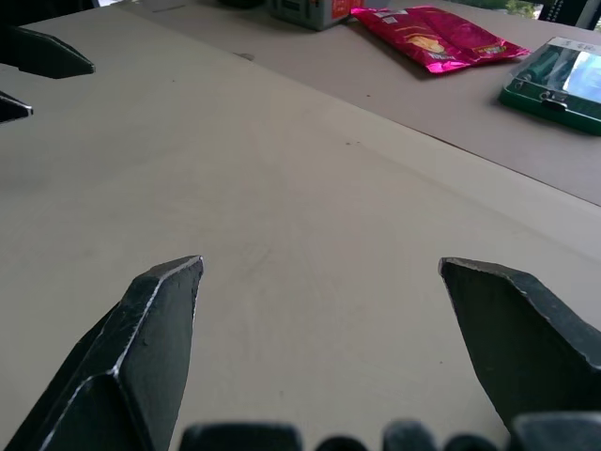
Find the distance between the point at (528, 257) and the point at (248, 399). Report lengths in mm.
173 mm
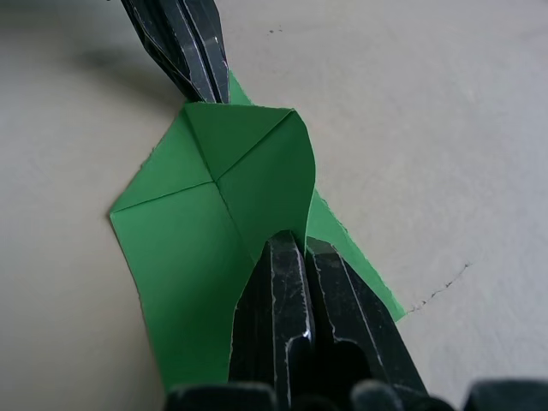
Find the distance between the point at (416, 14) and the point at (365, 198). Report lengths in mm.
135 mm
